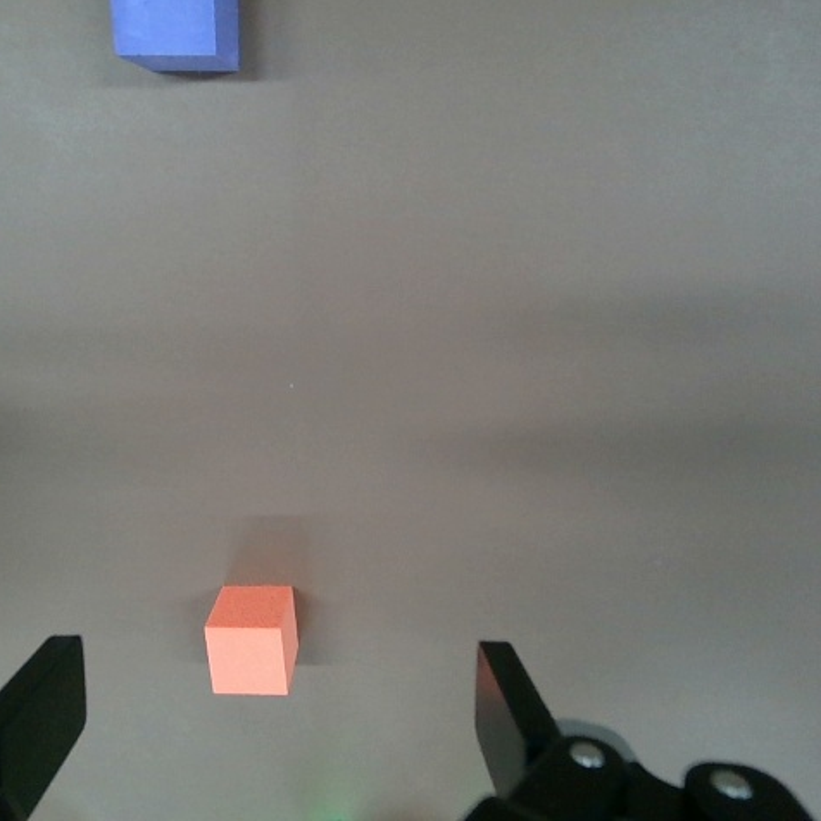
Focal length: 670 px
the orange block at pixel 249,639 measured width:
3.0 in
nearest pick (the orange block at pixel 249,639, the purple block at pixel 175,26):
The purple block
